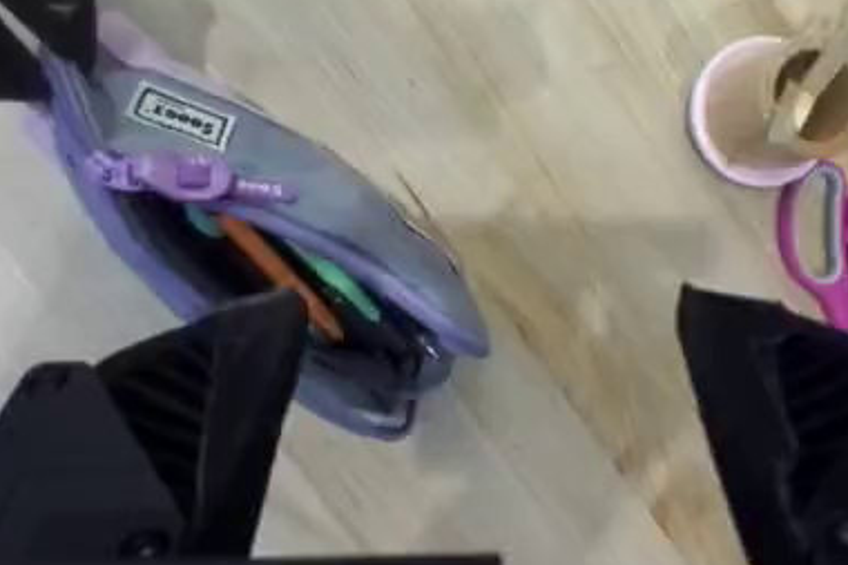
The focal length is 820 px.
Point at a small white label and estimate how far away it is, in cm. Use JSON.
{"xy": [161, 110], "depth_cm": 33.5}
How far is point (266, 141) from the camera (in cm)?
34.8
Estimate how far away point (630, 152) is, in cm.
44.1
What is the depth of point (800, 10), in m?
0.449
